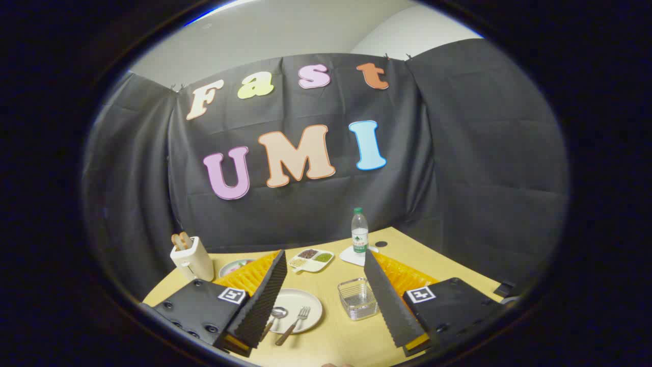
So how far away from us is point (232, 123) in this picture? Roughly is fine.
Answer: About 27in from the camera.
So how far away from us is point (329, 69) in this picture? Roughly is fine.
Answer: About 28in from the camera.
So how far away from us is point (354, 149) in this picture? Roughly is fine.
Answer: About 31in from the camera.
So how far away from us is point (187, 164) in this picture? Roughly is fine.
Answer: About 27in from the camera.
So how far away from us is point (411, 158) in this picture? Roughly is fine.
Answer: About 31in from the camera.
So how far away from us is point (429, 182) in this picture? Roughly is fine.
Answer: About 33in from the camera.
